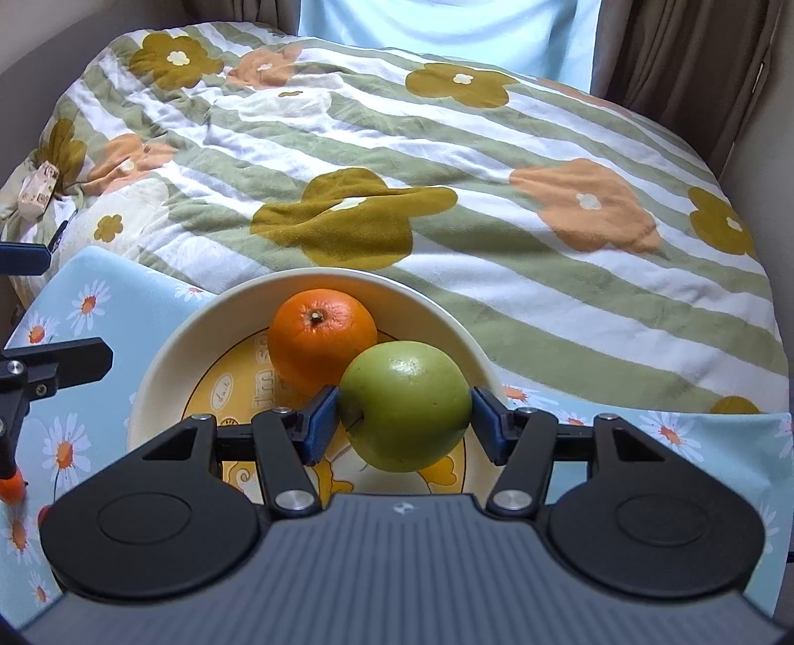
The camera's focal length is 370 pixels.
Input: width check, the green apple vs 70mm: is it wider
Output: Nope.
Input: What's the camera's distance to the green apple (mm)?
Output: 119mm.
